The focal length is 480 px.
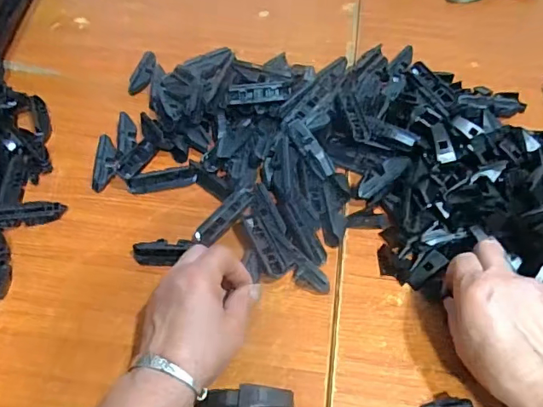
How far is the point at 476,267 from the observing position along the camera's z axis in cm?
37.5

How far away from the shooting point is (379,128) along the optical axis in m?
0.52

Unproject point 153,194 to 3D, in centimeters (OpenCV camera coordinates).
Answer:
(-12.8, -1.0, 52.4)

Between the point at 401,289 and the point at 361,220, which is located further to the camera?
the point at 361,220

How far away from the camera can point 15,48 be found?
69.5 cm

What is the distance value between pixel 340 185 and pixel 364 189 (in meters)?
0.03

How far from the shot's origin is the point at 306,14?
762 mm

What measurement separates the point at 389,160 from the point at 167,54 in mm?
383

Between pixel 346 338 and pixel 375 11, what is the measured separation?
1.842 feet

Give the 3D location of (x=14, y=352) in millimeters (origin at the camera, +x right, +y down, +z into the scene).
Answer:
(-219, 128, 410)

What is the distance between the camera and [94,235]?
491mm

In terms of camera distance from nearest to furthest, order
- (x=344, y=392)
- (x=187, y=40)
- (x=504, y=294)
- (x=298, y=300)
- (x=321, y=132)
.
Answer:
(x=504, y=294), (x=344, y=392), (x=298, y=300), (x=321, y=132), (x=187, y=40)

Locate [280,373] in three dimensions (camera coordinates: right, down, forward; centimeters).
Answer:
(0.7, 14.2, 40.0)

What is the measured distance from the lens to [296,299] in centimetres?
44.6

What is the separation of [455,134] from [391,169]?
73mm

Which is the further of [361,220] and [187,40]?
[187,40]

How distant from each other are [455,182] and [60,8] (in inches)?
26.21

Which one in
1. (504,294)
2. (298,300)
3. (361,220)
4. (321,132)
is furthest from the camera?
(321,132)

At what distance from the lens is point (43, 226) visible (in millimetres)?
494

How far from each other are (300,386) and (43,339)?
22.6cm

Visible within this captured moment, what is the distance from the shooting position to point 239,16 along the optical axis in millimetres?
761

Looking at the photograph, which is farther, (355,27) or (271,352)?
(355,27)

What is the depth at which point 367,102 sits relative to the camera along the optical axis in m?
0.56
